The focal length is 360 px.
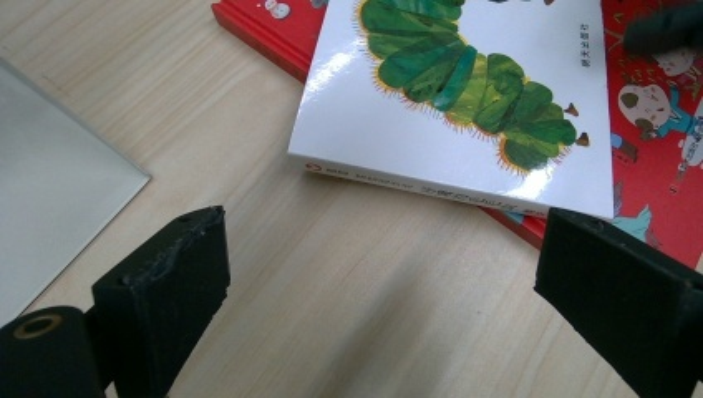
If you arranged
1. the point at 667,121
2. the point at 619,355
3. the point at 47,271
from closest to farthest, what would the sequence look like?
the point at 619,355
the point at 47,271
the point at 667,121

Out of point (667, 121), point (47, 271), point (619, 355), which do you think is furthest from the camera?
point (667, 121)

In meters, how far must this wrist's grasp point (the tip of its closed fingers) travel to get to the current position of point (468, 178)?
0.046

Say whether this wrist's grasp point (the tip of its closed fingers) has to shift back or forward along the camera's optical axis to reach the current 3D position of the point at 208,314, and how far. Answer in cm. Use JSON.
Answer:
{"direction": "back", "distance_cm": 3.3}

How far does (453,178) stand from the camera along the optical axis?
0.138 m

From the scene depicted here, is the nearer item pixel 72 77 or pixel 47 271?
pixel 47 271

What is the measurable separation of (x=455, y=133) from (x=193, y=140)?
11.6cm

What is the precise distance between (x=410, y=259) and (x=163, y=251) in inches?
4.24

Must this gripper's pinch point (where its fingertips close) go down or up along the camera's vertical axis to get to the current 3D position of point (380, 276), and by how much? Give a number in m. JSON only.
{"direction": "down", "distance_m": 0.025}

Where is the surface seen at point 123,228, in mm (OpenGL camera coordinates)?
(-96, -12, -151)

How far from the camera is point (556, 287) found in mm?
87

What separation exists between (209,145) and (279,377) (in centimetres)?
10.4

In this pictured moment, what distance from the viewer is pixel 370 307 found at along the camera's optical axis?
0.148m

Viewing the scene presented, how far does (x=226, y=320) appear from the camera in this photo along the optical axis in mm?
143

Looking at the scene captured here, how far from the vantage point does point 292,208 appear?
158 mm

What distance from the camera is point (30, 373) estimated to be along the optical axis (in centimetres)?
4.9

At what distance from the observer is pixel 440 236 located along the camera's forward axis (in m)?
0.158

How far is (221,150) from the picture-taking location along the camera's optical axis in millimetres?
164

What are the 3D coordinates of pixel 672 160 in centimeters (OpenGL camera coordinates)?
(14.8, 1.8, -16.4)

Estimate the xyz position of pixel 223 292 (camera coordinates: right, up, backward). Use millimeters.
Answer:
(-31, -22, -86)

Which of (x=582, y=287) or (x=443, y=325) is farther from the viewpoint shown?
(x=443, y=325)

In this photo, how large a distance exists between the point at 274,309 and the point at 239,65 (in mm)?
118

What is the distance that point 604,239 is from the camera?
0.073 m

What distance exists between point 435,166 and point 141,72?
14.7 cm

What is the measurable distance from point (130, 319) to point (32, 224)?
13.0 centimetres

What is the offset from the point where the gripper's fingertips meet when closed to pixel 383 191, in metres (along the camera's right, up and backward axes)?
(0.005, 0.011, -0.049)
